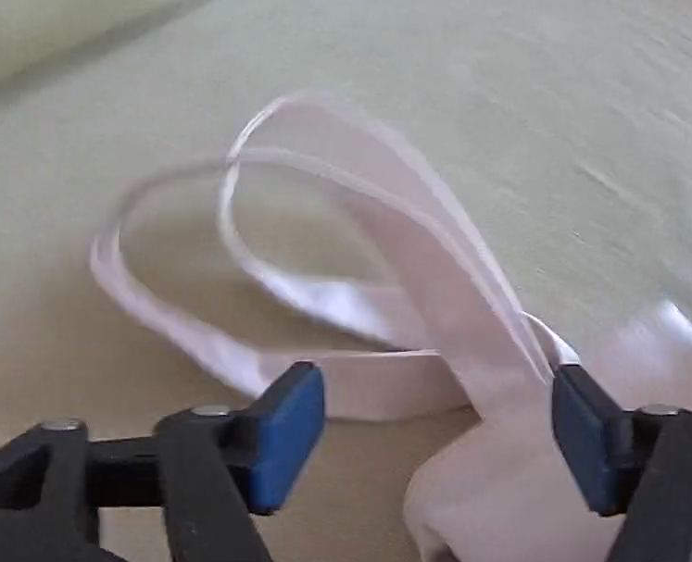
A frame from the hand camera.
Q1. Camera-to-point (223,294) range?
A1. roughly 273 mm

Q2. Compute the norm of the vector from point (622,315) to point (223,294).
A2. roughly 159 mm

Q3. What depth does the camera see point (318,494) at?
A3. roughly 230 mm

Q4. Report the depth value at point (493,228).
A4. roughly 295 mm

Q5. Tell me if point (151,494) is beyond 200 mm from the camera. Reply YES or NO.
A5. NO

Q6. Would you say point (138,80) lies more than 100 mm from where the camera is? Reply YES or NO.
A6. YES

